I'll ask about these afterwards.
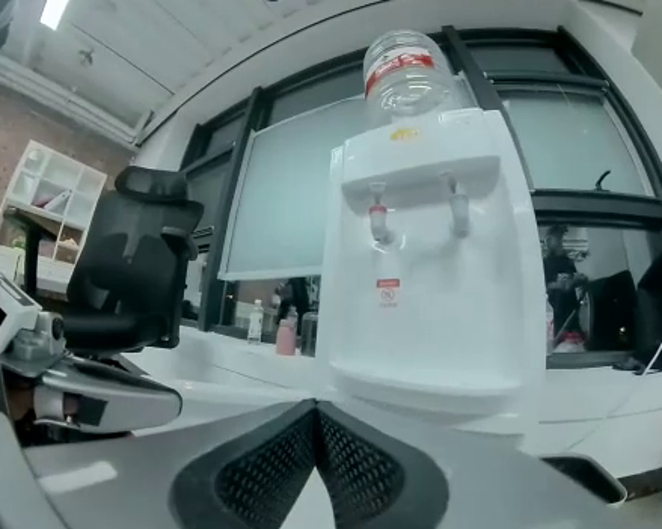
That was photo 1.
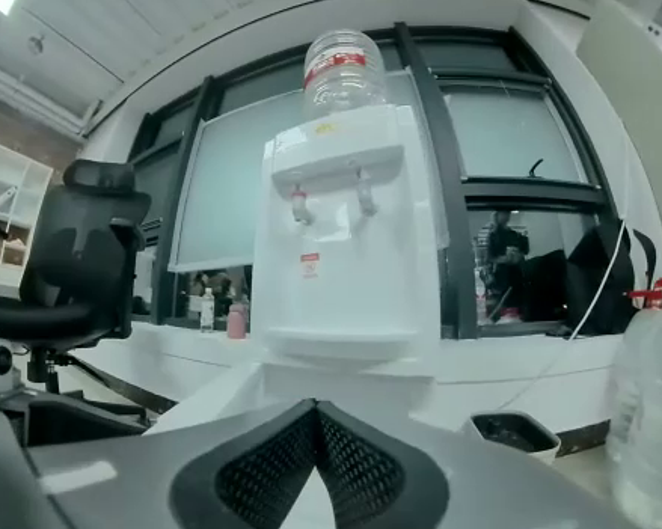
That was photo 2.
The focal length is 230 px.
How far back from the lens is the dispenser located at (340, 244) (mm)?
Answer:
Its depth is about 371 mm.
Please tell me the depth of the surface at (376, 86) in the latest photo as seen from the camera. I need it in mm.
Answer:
About 479 mm.
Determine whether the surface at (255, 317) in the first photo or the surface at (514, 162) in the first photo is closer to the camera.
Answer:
The nearer one is the surface at (514, 162) in the first photo.
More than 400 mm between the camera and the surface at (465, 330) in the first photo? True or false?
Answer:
False
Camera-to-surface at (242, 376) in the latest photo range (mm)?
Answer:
It's 345 mm away.
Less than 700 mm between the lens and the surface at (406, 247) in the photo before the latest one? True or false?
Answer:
True
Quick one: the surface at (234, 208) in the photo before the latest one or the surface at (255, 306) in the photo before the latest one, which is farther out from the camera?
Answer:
I think the surface at (234, 208) in the photo before the latest one.
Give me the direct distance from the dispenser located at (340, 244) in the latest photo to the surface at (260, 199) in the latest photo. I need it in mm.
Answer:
Looks like 178 mm.
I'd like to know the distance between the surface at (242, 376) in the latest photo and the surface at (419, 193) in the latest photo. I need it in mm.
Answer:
Somewhere around 407 mm.
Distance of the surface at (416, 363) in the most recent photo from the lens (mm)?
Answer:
266 mm or so.
